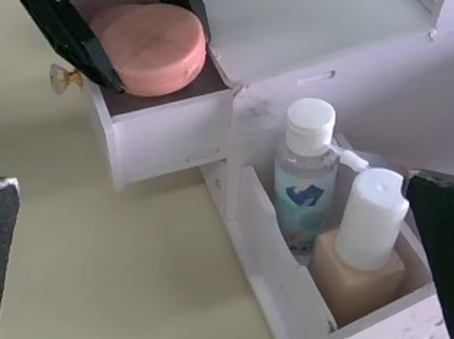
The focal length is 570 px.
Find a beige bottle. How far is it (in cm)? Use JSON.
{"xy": [356, 266], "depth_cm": 25.5}
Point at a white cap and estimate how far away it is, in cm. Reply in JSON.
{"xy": [376, 211], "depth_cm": 23.4}
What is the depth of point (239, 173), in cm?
32.2
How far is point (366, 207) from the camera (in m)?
0.237
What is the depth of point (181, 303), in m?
0.328
